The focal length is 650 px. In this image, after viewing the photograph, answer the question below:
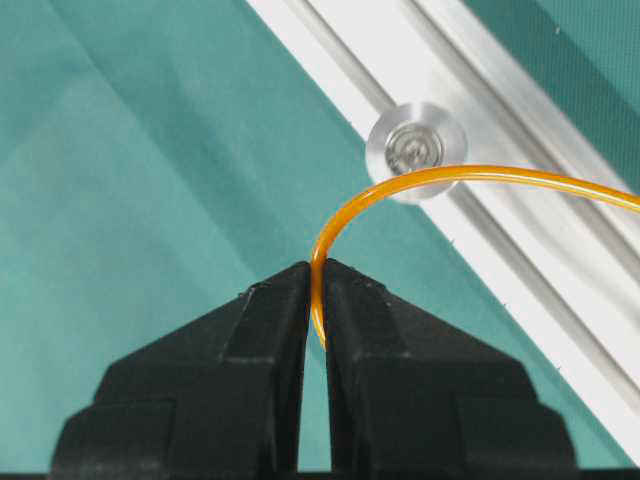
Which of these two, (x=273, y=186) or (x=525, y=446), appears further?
(x=273, y=186)

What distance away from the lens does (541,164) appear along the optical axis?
0.775 ft

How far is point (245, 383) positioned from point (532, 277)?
0.624ft

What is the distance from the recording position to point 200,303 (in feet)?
1.031

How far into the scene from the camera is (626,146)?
248mm

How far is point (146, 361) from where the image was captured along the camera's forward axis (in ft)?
0.266

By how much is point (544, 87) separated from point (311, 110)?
0.096 metres

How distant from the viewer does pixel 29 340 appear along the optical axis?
0.350 meters

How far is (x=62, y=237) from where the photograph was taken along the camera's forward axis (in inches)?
13.16

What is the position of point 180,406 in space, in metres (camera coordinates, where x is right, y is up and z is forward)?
(-0.015, -0.017, 0.072)

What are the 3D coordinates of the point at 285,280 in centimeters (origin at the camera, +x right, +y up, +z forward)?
(-0.6, -0.6, 13.3)

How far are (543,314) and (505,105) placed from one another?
0.079 metres

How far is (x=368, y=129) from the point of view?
25.1 centimetres

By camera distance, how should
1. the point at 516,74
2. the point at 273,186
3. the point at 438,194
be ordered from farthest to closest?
the point at 273,186
the point at 516,74
the point at 438,194

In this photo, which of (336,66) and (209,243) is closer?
(336,66)

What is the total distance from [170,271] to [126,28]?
4.62 inches

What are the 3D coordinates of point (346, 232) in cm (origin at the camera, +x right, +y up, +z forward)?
(1.4, 0.8, 28.8)

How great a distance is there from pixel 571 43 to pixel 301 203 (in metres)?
0.127

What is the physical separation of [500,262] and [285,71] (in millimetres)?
124

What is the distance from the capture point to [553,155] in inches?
9.22

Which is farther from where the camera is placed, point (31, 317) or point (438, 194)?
point (31, 317)

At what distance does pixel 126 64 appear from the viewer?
309 millimetres

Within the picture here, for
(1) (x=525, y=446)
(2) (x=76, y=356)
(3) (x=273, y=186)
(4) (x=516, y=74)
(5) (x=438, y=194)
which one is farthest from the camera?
(2) (x=76, y=356)
